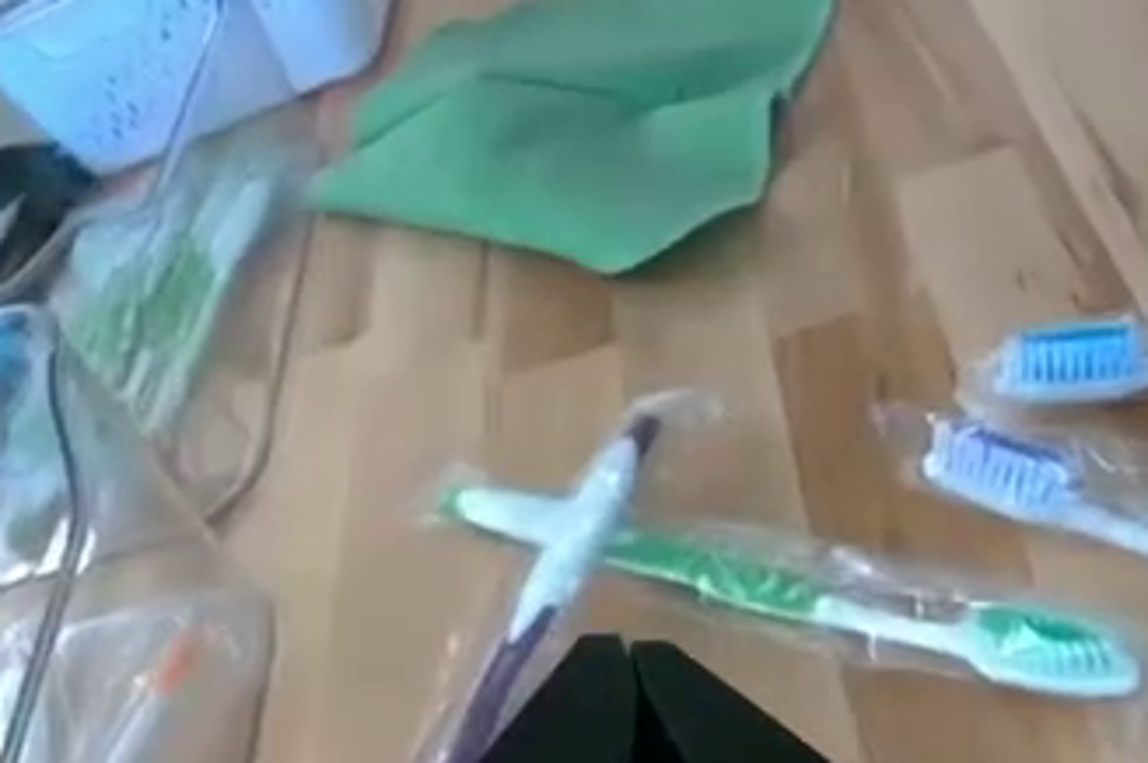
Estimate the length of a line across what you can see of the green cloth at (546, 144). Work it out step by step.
Real size ~ 19.4 cm
Endpoints: (313, 205), (801, 79)
Size in pixels = sqrt((801 - 313)**2 + (205 - 79)**2) = 504 px
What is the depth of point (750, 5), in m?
0.422
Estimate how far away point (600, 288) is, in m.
0.363
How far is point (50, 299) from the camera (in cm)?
51.4
